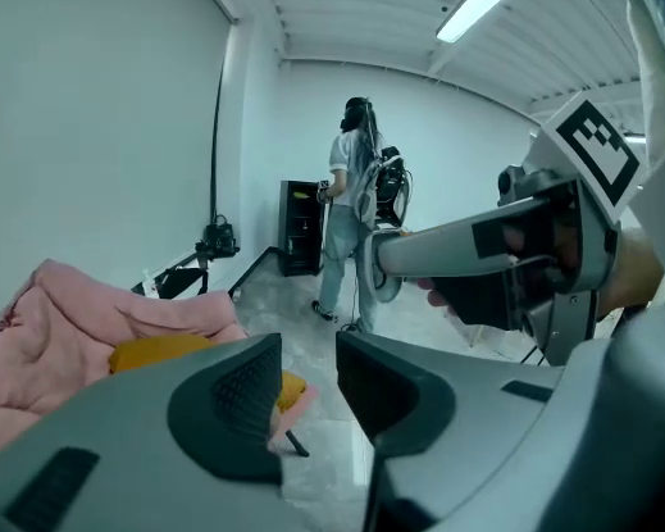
Input: Could you estimate how far the spot at [433, 327] is from the camera? I need it in feet. No need to be exact.
Output: 5 feet
Input: From where this photo was taken, how far away is the spot at [206, 187]? I need it in feet. No need to be exact.
Output: 4 feet
Input: Is the spot at [218, 74] more remote from the camera than the pillow seen at [158, 351]?
Output: yes
Input: Which object, the spot at [212, 242] or the spot at [268, 244], has more distance to the camera?
Output: the spot at [268, 244]
Input: Camera-to-spot at [232, 166] range? I need it in feet. No need to be exact.
Output: 4 feet
Input: Calculate the distance from the spot at [212, 242] to the pillow seen at [158, 351]. I need it in feet. No need to be exact.
Output: 4 feet
